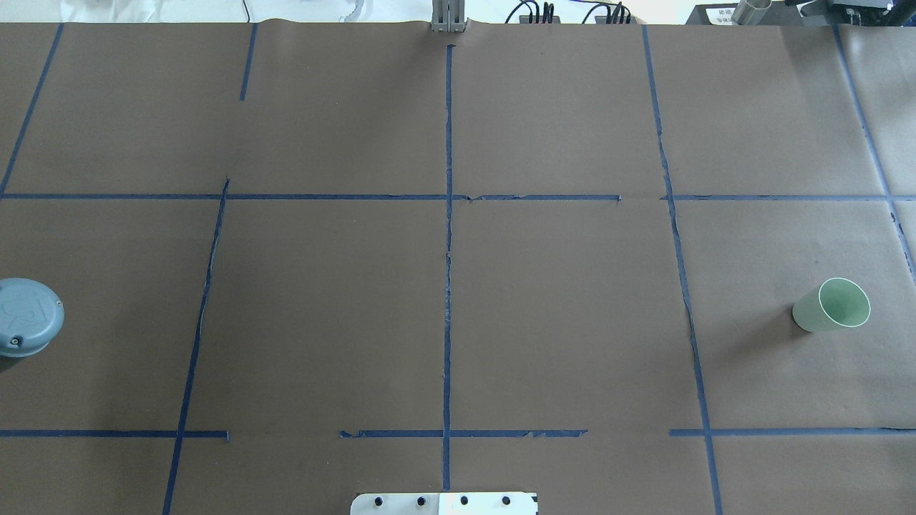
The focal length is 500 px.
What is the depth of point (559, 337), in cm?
81.2
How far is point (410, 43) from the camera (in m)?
1.023
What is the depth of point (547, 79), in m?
0.990
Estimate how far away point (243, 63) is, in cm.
99.4
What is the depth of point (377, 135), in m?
0.942
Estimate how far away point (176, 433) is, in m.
0.751
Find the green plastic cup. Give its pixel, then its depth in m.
(837, 302), 0.796 m
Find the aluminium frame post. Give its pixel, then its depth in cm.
(447, 16), 99.0 cm
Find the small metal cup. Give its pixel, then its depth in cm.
(748, 12), 107.6 cm
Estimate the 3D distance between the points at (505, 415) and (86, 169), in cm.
86.3
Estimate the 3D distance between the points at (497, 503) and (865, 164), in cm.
90.5
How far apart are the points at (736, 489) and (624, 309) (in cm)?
30.2
